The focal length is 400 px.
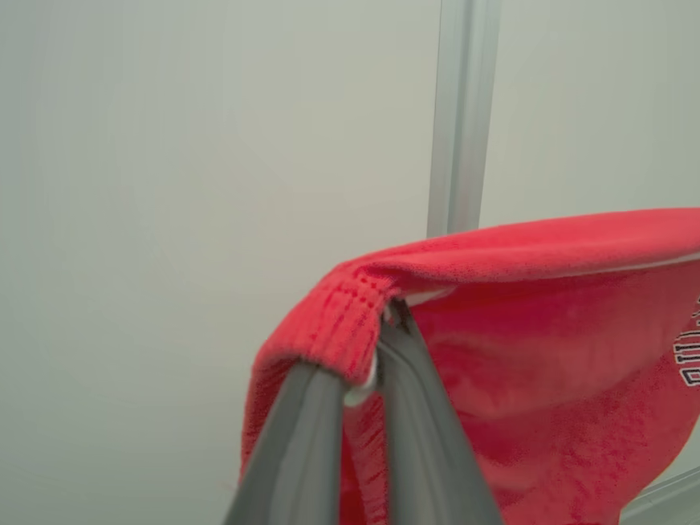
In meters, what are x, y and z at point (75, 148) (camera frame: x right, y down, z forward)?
(-0.219, -0.091, 0.301)

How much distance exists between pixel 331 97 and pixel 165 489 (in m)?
0.447

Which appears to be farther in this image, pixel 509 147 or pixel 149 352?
pixel 509 147

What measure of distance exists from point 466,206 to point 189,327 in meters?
0.324

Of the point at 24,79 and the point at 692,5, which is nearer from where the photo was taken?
the point at 24,79

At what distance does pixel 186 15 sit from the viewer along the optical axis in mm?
294

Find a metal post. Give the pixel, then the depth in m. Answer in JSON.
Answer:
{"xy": [461, 100], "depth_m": 0.403}

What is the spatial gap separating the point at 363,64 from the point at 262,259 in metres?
0.207

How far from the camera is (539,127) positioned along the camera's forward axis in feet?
1.463

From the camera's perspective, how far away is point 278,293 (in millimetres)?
399

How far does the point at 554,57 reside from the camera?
0.419 meters

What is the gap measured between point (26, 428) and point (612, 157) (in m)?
0.725

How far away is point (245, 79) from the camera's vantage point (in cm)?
32.5

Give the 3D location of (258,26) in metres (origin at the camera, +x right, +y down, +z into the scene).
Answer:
(-0.075, -0.196, 0.314)

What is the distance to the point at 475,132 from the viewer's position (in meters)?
0.419

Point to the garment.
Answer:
(553,342)

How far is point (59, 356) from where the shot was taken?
34.8 centimetres

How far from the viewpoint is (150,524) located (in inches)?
16.78
